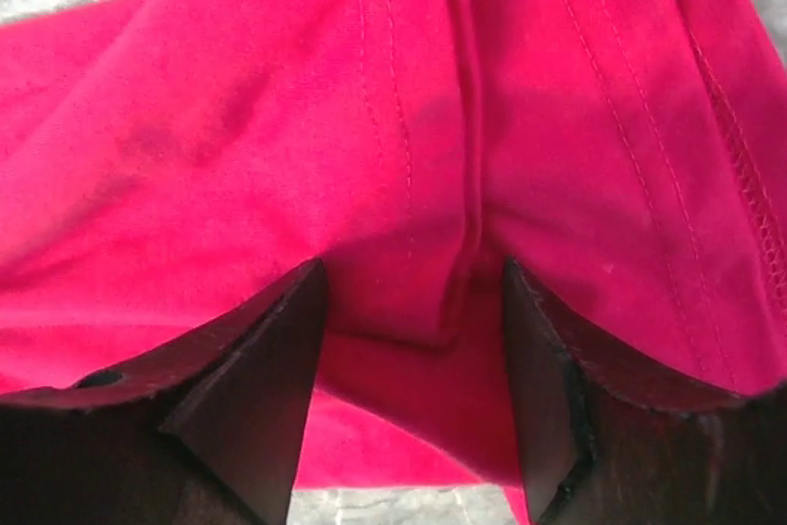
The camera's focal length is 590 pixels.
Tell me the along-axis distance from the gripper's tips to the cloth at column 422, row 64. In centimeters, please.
2.0 cm forward.

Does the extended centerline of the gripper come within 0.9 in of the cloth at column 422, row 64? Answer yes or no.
no

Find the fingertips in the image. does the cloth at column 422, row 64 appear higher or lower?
Higher.

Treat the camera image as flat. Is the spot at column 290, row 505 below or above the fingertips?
Below.

